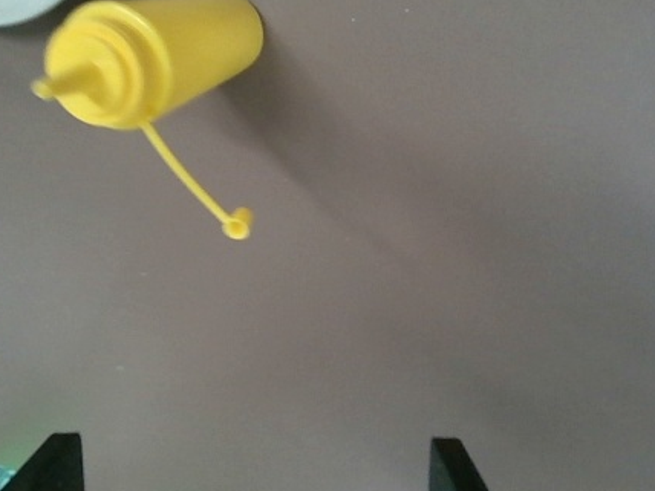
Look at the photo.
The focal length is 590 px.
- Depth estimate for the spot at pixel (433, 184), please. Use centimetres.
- 36.5 centimetres.
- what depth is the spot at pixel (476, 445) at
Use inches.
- 17.8 inches.
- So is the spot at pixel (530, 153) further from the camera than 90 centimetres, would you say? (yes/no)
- No.
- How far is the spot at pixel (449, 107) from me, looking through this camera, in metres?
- 0.344 metres.
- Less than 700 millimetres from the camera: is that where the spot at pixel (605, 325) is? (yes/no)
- Yes.
